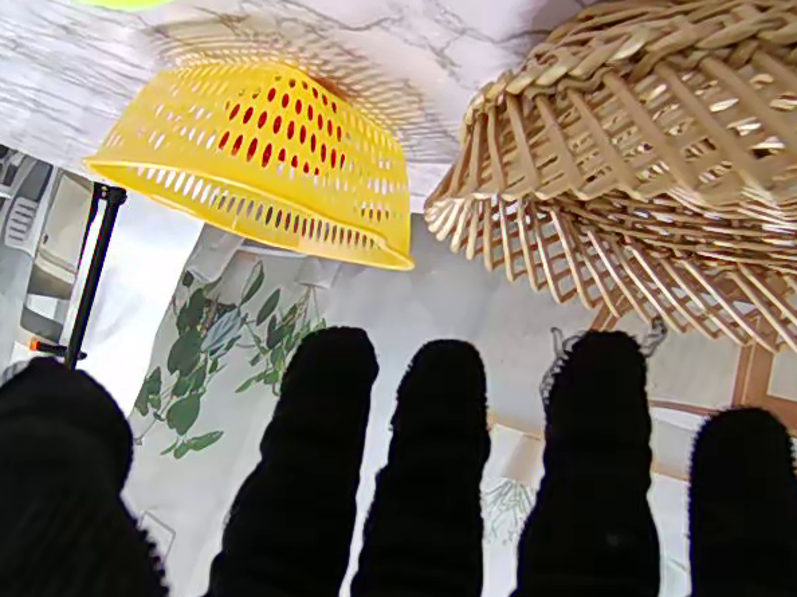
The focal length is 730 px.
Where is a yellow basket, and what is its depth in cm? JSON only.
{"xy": [236, 142], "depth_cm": 33.3}
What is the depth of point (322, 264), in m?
1.01
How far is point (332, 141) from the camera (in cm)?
34.6
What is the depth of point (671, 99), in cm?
17.8
